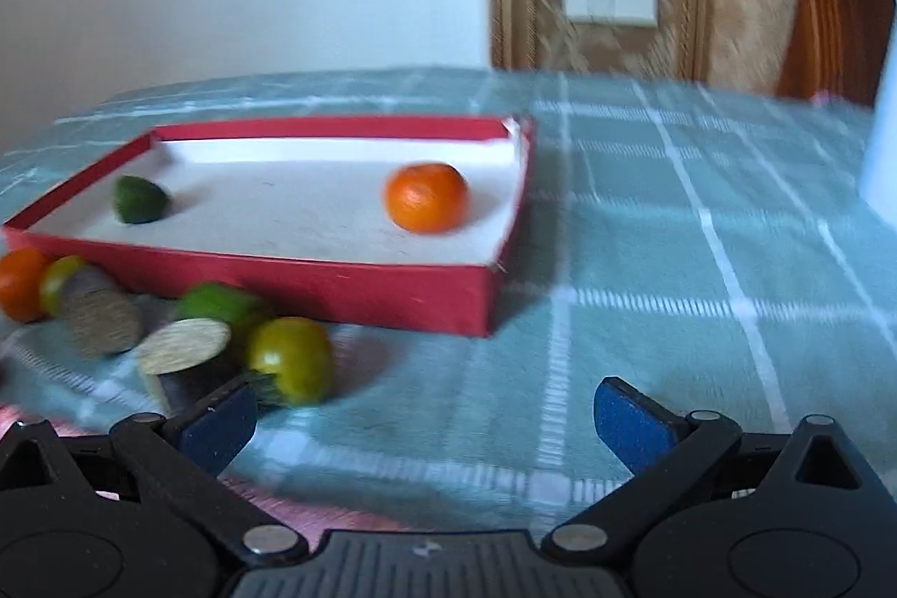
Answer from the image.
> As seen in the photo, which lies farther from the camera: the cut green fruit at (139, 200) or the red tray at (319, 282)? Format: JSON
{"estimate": "cut green fruit"}
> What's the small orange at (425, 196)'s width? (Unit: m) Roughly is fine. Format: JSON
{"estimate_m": 0.04}
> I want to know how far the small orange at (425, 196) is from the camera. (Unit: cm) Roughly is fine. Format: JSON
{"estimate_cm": 27}
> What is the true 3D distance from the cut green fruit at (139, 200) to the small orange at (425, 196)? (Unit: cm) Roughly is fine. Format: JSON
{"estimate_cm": 19}
